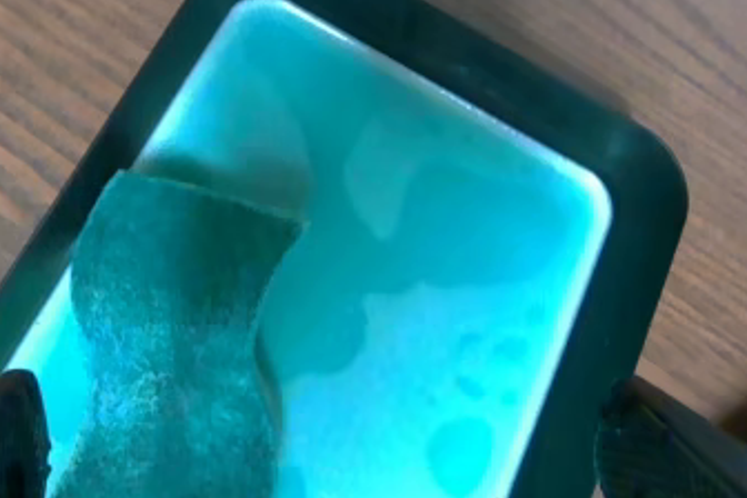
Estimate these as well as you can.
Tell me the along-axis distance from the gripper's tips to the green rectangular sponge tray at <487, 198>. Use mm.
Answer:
171 mm
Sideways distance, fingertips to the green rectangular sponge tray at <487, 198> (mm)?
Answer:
right by 63 mm
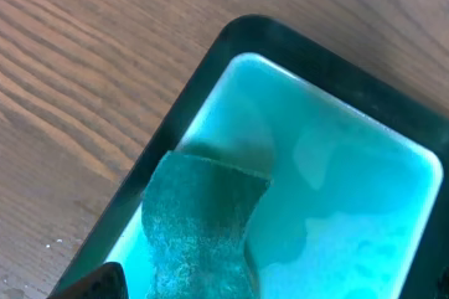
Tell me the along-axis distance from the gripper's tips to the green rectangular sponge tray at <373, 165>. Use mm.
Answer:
171 mm
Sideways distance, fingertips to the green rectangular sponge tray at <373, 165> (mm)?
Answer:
right by 63 mm
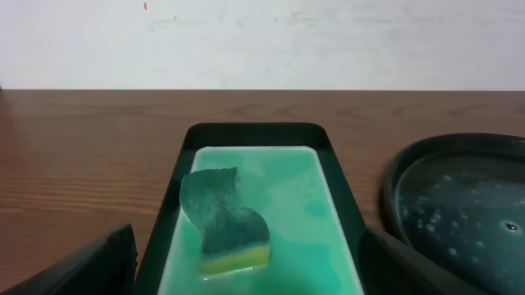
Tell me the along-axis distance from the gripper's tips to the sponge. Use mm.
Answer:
131 mm
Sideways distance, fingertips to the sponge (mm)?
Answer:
left by 15 mm
